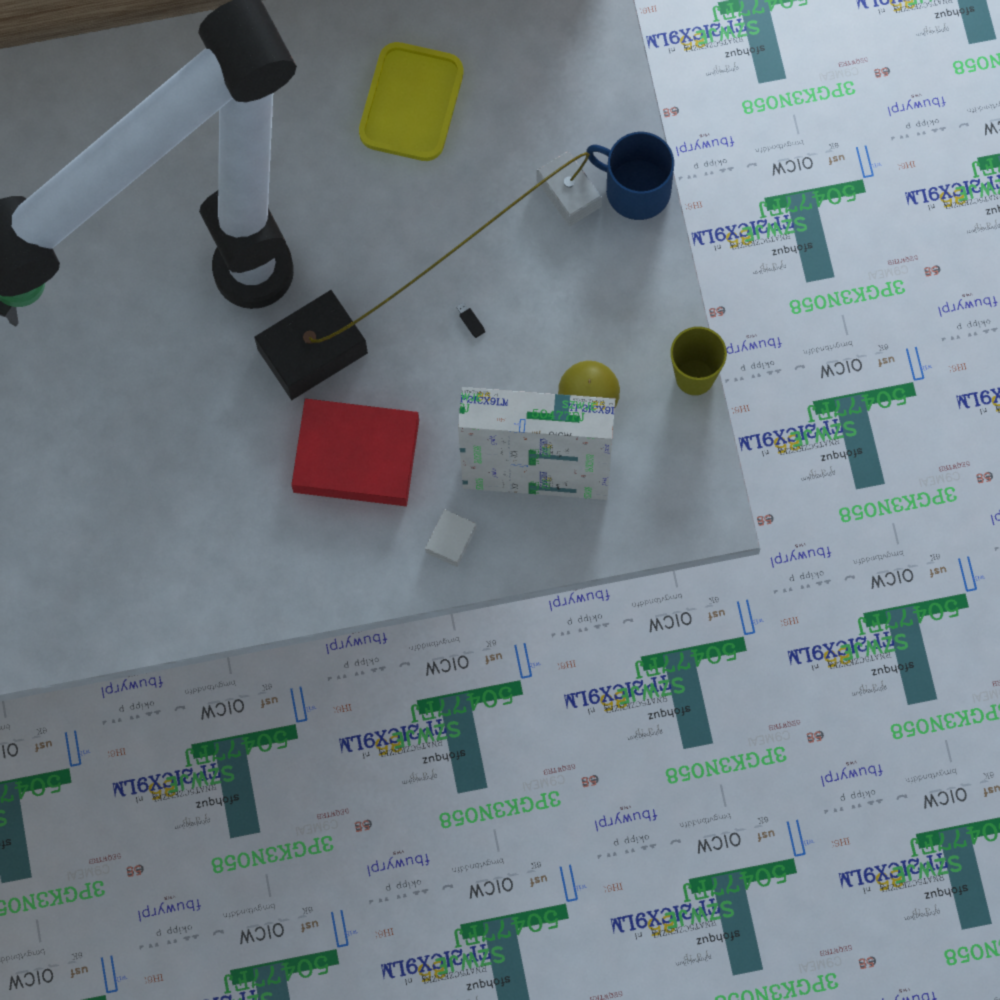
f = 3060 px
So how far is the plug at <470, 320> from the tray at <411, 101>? about 0.34 metres
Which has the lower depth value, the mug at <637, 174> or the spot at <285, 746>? the mug at <637, 174>
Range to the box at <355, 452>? about 4.14 metres
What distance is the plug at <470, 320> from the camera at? about 4.23 metres
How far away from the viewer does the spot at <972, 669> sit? about 5.00 metres
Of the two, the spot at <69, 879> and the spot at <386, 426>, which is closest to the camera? the spot at <386, 426>
